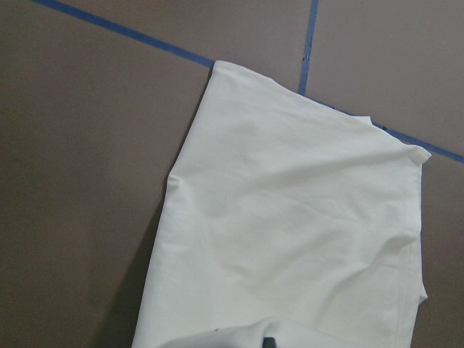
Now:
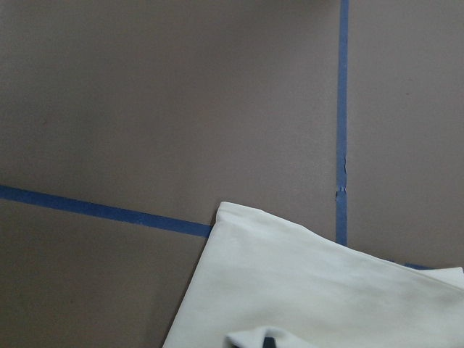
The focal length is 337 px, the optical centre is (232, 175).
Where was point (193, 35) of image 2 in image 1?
out of view
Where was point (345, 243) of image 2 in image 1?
[298, 94]
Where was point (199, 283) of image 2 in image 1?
[204, 106]
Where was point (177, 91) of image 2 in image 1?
out of view
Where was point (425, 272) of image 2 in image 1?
[346, 115]
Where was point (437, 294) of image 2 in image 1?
[352, 128]
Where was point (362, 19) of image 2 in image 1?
out of view
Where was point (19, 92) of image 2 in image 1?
out of view
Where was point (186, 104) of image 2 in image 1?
out of view
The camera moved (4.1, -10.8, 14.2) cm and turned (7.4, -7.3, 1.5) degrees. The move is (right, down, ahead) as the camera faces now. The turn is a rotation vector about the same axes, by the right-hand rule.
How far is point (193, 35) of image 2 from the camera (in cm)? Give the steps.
Match in image 1: out of view, so can't triangulate
Depth by eye ~ 34.3 cm
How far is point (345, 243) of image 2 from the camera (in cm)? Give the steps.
Match in image 1: (298, 94)
Lens distortion: small
With the camera's turn undone = (298, 94) rotated by (-7.4, 7.3, -1.5) degrees = (340, 135)
Disparity in y = 135 - 243 = -108 px
Pixels from centre = 135 - 175 = -40 px
Depth = (focal length * move down - pixels from centre * move ahead) / disparity = (337 * (-10.8) - (-40) * 14.2) / (-108) = (-3639.6 - (-568)) / (-108) = -3071.6 / (-108) = 28.4 cm
